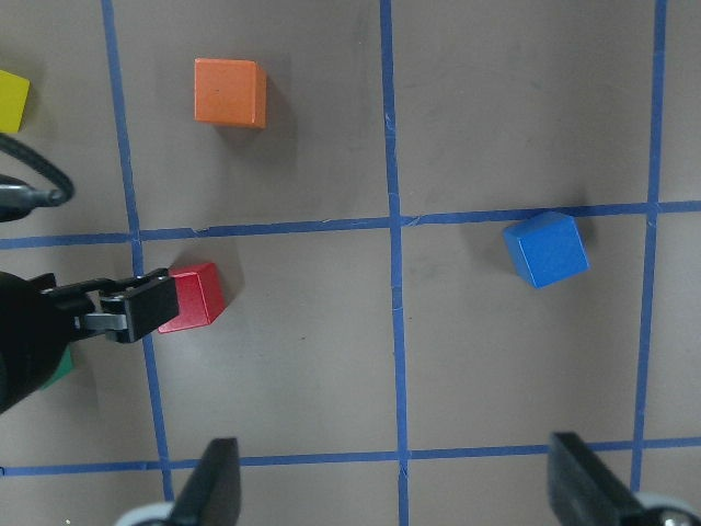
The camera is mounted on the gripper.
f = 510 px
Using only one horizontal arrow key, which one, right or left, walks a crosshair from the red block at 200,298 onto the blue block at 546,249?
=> right
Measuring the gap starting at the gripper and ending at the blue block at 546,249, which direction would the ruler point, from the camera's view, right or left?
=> right
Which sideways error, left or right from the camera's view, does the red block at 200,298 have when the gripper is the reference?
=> left
